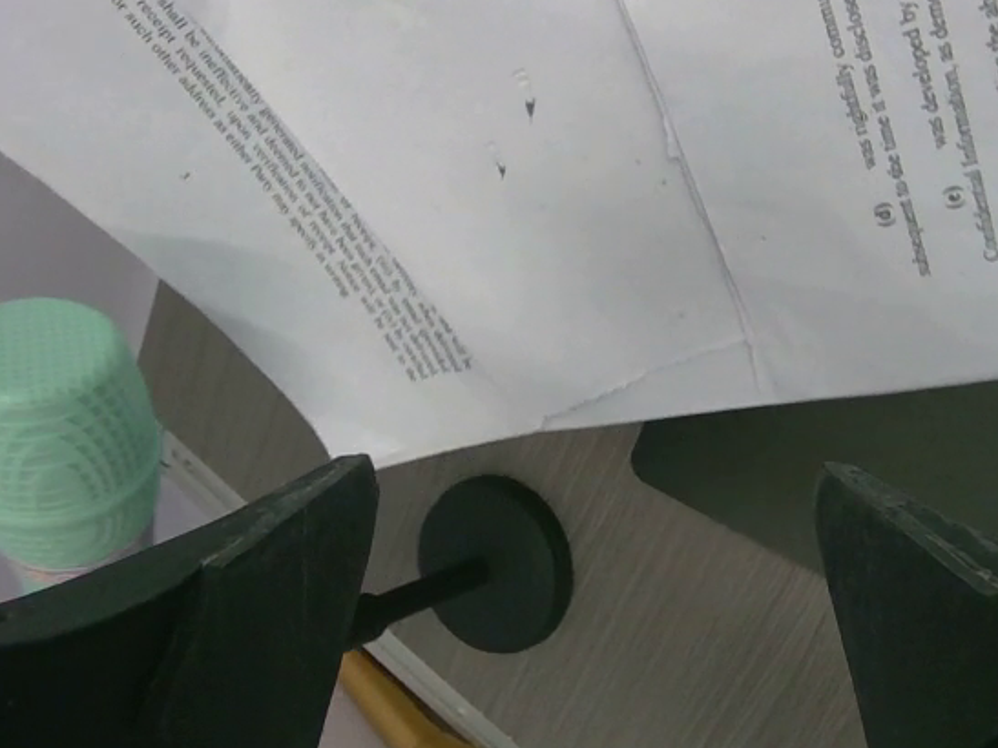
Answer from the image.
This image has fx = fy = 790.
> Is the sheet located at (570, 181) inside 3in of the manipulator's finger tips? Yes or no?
Yes
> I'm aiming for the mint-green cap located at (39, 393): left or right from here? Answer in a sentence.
Measured against the claw, the mint-green cap located at (39, 393) lies left.
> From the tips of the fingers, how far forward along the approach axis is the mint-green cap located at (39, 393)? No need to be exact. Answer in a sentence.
Ignoring sideways offset, the mint-green cap located at (39, 393) is ahead of the fingertips along the approach axis by 2cm.
